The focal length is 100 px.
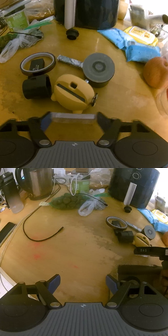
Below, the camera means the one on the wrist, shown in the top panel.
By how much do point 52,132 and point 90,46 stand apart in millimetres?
237

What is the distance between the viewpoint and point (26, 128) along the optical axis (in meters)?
0.074

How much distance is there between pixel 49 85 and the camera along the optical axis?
0.567 feet

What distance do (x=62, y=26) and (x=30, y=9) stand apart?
0.282 metres

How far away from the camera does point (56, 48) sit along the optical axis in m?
0.264

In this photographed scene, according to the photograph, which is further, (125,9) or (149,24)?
(125,9)

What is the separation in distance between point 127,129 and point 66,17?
30.6 centimetres

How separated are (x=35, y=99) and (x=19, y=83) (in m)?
0.065

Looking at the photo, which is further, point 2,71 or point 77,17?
point 77,17

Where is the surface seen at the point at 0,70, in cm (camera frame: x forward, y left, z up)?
(21.6, 23.7, 4.4)

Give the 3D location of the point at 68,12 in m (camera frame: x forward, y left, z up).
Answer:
(0.235, 0.038, 0.207)

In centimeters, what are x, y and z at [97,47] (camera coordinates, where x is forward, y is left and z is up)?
(27.7, -3.9, 10.5)

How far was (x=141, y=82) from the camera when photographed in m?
0.219

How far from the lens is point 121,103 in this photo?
189 millimetres

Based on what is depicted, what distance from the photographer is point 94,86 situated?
193 millimetres

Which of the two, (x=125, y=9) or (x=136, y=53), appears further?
(x=125, y=9)

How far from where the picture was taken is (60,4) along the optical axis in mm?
270

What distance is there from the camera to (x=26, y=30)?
0.266 meters

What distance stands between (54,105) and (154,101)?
222 mm

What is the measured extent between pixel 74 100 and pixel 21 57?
0.713 ft

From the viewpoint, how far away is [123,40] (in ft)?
0.898

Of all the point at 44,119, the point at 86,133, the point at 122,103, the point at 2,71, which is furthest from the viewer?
the point at 2,71

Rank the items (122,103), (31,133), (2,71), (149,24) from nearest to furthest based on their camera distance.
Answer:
(31,133) < (122,103) < (2,71) < (149,24)
